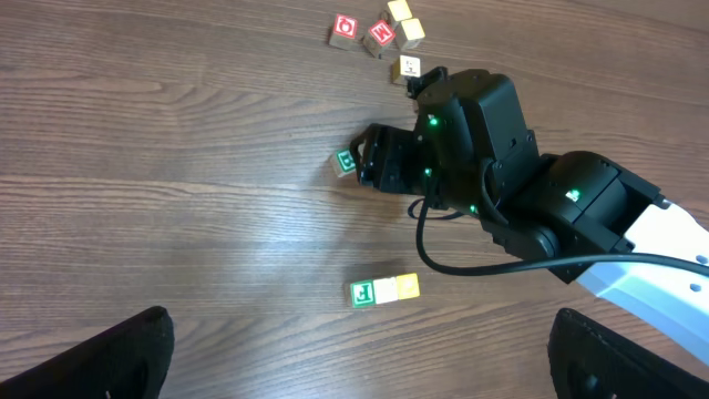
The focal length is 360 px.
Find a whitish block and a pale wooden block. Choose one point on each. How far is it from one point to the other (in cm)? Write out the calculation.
Whitish block: pixel (410, 31), depth ≈ 51.6 cm
Pale wooden block: pixel (380, 34), depth ≈ 50.1 cm
Difference in the image plane ≈ 4.6 cm
Depth difference = 51.6 − 50.1 = 1.5 cm
Straight-line distance = √(difference in the image plane² + depth difference²) = √(4.6² + 1.5²) = 4.8 cm
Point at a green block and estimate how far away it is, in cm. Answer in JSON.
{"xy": [360, 288], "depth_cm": 44.3}
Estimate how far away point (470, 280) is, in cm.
52.4
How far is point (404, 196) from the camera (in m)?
0.51
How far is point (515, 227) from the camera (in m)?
0.26
